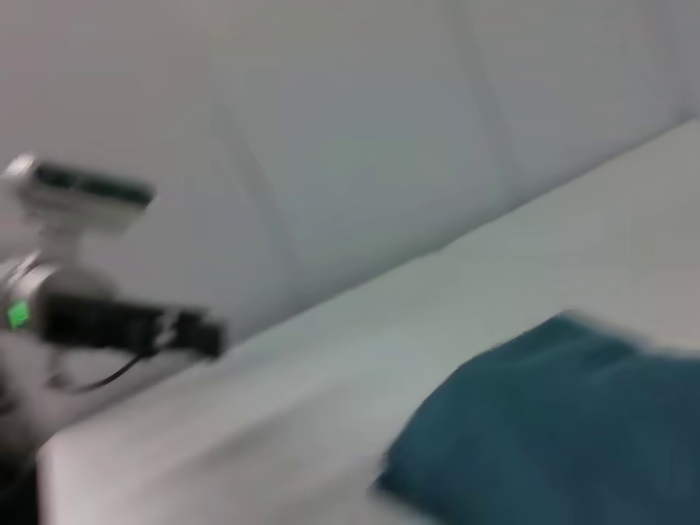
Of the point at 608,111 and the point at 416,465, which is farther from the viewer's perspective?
the point at 608,111

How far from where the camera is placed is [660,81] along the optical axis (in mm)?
1212

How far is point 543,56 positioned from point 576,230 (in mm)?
420

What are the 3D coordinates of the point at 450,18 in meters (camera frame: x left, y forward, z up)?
(-0.148, 1.048, 0.389)

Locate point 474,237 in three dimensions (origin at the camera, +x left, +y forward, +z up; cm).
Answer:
(-17.4, 97.7, 4.1)

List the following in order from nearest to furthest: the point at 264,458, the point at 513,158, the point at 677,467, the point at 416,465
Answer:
the point at 677,467, the point at 416,465, the point at 264,458, the point at 513,158

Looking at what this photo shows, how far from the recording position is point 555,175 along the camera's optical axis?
1.137 meters

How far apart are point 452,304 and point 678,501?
0.423 meters

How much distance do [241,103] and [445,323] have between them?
0.452 m

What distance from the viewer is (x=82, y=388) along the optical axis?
0.819 meters

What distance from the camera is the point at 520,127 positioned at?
110.6cm

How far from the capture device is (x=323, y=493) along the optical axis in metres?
0.447

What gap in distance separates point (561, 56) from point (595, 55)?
7.2cm

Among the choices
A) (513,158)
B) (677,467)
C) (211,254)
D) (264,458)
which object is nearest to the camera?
(677,467)

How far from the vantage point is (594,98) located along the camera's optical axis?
3.811 feet

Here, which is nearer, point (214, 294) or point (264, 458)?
point (264, 458)

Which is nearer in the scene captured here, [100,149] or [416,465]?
[416,465]

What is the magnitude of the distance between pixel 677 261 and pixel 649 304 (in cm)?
9.3

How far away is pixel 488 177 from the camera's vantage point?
3.565ft

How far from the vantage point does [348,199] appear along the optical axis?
993 millimetres

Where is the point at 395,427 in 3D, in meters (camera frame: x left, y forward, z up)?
(-0.030, 0.504, -0.123)

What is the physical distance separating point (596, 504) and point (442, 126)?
0.799 m

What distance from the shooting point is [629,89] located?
3.905 feet
